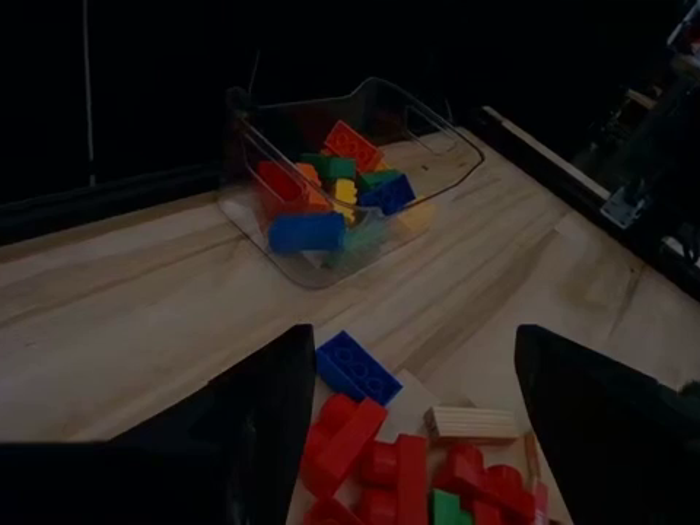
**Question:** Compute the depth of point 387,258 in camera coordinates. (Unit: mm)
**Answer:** Somewhere near 506 millimeters.

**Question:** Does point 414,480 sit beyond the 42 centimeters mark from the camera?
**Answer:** No

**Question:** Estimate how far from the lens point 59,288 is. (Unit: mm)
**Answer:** 344 millimeters from the camera.

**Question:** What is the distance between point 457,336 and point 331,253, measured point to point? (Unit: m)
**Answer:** ~0.148 meters

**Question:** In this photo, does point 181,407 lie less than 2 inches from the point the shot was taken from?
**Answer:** No

